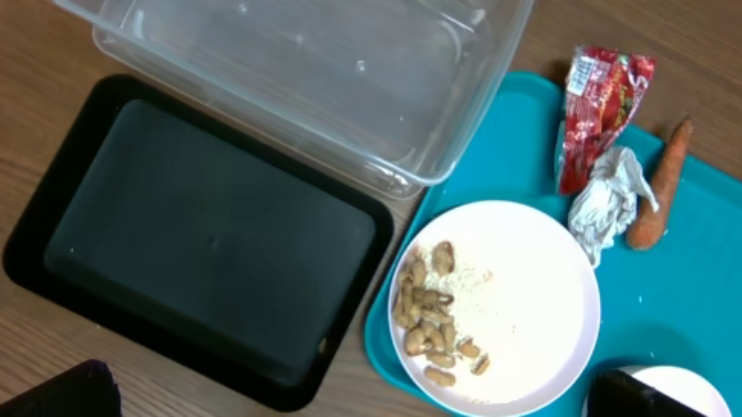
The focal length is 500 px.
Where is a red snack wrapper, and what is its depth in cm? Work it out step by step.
Pixel: (608, 80)
Endpoints: (582, 189), (616, 52)
Size in the image = sqrt((616 - 582)**2 + (189 - 52)**2) = 141 px
True size ~ 12.0 cm
Distance from the camera = focal length * true size / size in the image = 500 * 12.0 / 141 = 42.6 cm
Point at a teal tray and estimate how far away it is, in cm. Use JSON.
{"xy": [696, 295], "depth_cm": 46.0}
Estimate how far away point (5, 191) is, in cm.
42.1
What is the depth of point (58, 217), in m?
0.42
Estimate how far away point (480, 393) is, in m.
0.43
